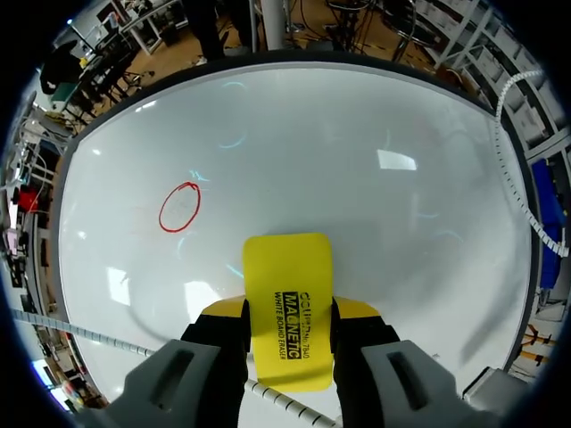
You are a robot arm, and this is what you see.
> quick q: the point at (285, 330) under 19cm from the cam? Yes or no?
Yes
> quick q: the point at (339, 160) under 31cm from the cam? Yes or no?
Yes
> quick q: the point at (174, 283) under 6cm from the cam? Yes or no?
No
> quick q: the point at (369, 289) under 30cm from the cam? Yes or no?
Yes
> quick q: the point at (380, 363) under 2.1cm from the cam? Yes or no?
No
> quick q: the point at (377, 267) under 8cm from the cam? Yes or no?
No
